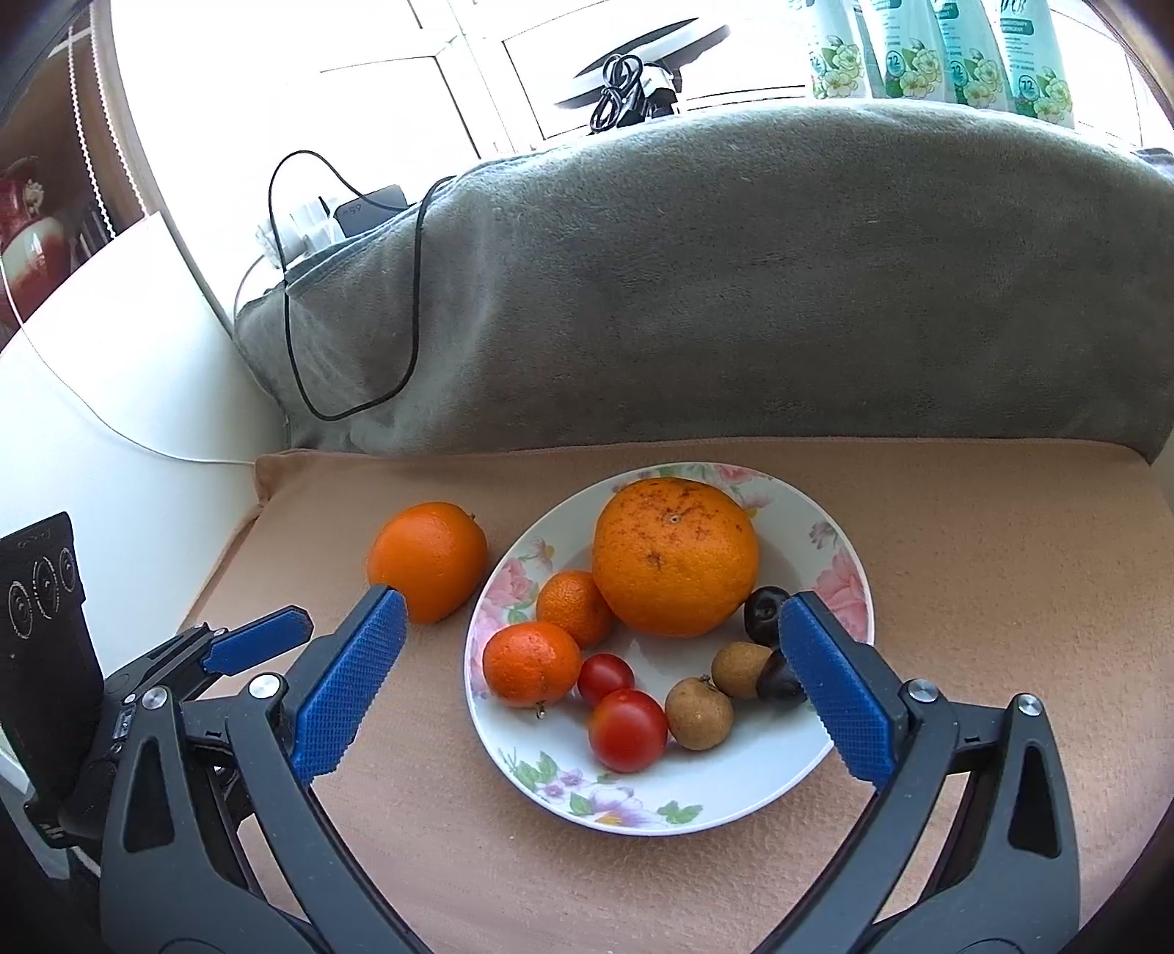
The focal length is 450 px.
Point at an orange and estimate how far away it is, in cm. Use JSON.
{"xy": [674, 555], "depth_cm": 16.4}
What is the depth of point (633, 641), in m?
0.20
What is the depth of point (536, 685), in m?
0.16
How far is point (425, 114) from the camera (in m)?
0.71
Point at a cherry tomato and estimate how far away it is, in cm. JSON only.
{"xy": [605, 674], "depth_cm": 17.4}
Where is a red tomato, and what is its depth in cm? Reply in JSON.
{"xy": [625, 726], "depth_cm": 14.4}
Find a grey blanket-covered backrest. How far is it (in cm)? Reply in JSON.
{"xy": [797, 269], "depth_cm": 16.8}
